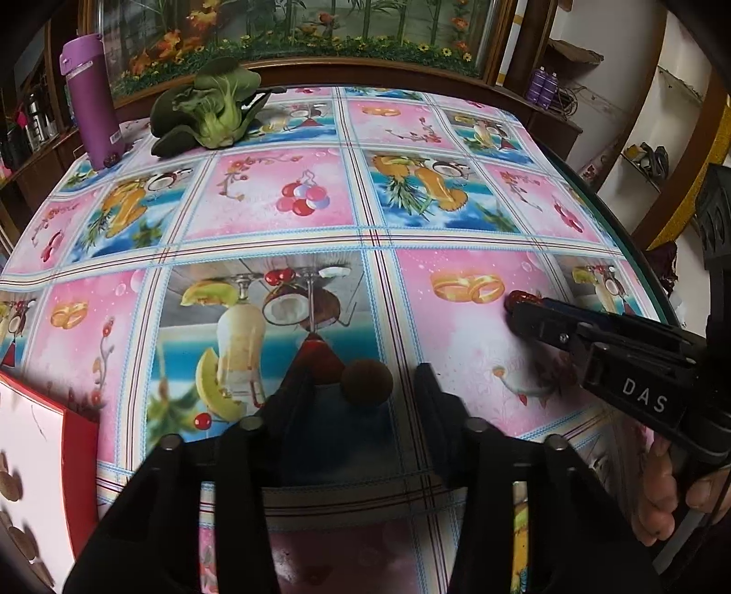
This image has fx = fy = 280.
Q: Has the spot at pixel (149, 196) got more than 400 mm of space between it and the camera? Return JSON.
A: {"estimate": false}
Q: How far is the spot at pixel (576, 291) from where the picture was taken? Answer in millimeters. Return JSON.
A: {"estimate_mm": 179}
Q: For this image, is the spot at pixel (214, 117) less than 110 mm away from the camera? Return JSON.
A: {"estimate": false}
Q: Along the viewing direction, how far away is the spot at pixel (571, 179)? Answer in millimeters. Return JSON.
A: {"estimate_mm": 322}
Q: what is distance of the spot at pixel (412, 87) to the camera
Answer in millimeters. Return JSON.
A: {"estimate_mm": 890}
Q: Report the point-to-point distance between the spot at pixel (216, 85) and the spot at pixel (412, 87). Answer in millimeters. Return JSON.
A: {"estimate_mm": 1027}
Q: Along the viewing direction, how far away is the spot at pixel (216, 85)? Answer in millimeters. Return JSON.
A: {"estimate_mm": 187}
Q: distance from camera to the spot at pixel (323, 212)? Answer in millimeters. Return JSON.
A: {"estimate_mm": 188}
